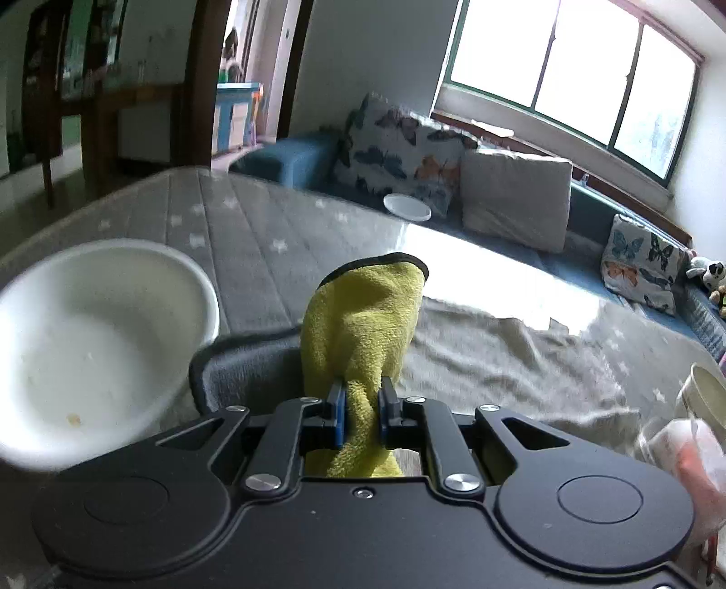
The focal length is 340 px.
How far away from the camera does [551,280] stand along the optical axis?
47.7 cm

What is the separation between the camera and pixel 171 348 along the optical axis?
214mm

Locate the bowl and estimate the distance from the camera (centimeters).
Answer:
(91, 345), 20.3 centimeters

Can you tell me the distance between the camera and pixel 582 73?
5.437 feet

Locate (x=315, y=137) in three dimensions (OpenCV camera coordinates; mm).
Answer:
(-224, -765, 1449)

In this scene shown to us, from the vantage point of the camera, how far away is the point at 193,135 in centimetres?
193.0

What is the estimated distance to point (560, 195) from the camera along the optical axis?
4.503 ft

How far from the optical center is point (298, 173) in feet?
4.003

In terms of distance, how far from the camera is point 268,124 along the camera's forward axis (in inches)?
138.28

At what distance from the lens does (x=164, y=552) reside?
0.107 feet

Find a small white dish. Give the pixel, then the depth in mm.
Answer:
(407, 207), 1304 mm

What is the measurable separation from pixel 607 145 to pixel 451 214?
1.634 m

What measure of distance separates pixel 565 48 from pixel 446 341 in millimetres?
2657

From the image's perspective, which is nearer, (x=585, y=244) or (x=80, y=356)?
(x=80, y=356)

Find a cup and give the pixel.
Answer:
(703, 399)

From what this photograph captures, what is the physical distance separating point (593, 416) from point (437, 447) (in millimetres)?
271

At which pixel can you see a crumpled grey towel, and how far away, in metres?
(499, 354), 0.308 metres

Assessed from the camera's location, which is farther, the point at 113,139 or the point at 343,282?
the point at 113,139

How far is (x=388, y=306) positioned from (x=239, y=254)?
247mm

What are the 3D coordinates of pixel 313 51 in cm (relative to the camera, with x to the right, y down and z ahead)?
(-27.5, -138.4, 149.6)

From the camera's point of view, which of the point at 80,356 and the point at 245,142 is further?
the point at 245,142
